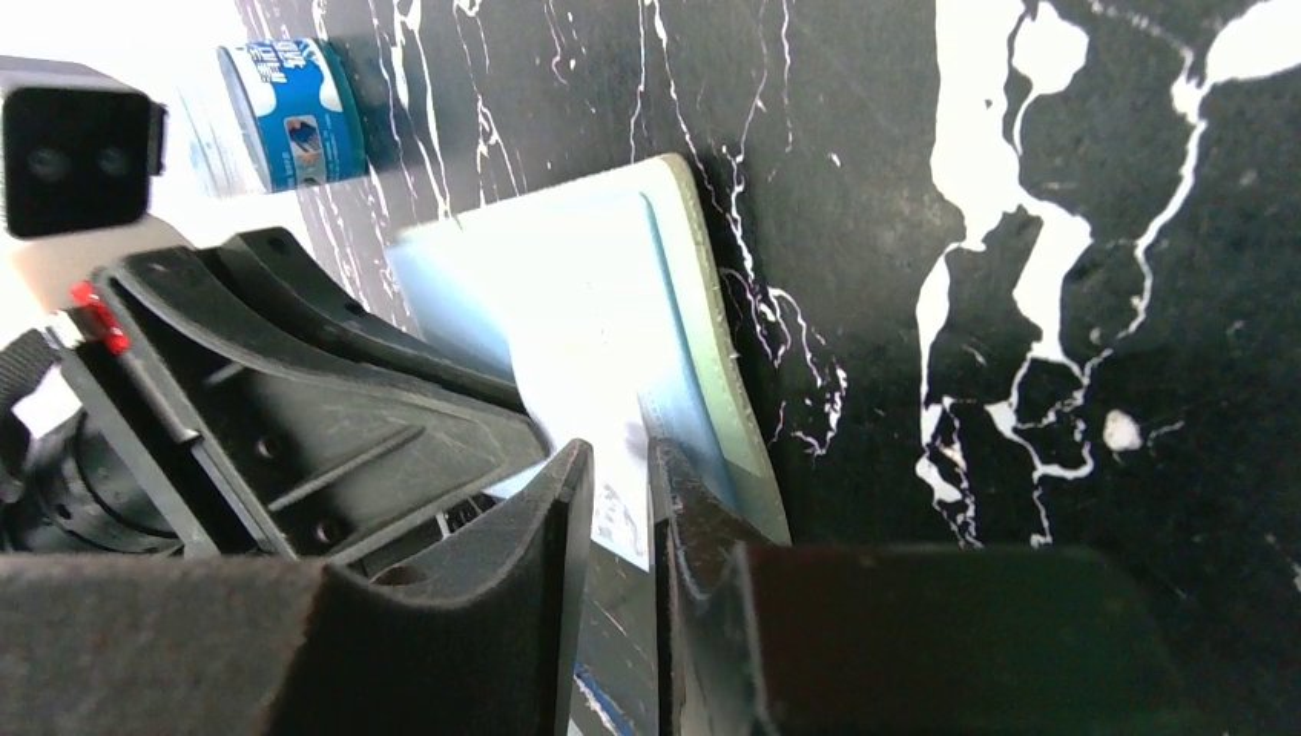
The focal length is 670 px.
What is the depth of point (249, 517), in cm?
18.7
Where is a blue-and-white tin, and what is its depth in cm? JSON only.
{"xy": [286, 83], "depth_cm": 28.2}
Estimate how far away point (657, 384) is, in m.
0.144
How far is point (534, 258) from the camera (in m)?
0.167
